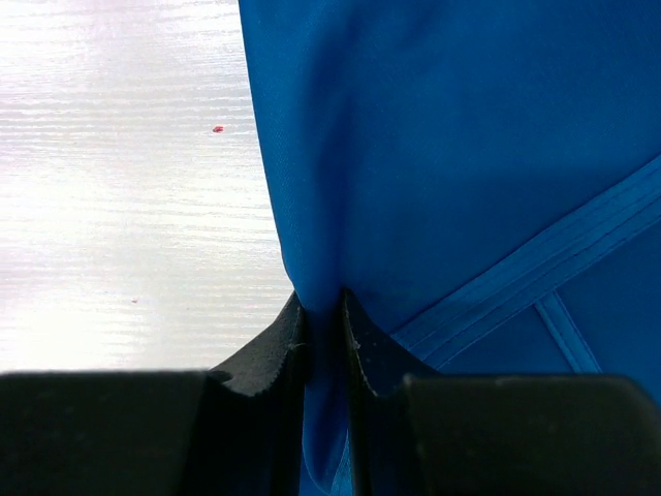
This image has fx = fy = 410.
What's the distance to the stitched hem located at (537, 264) from the camera position (cm)? Number only. Answer: 12.6
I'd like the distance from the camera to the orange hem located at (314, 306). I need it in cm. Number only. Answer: Not in view
At what distance from the camera does the spot at pixel (257, 64) appear (cm)? Number only. Answer: 12.0
